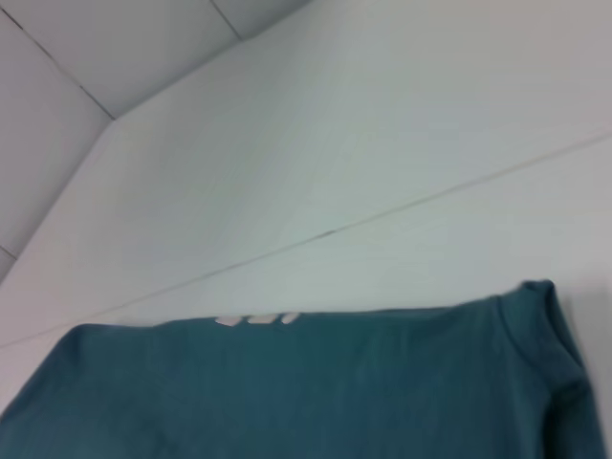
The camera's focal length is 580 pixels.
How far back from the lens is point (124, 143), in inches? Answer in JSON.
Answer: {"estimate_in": 43}
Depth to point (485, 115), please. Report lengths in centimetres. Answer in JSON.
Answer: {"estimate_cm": 47}
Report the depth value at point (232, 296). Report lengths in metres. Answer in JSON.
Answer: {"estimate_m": 0.52}
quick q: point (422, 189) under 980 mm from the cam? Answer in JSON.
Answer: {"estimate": true}
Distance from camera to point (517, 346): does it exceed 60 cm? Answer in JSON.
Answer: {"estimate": false}
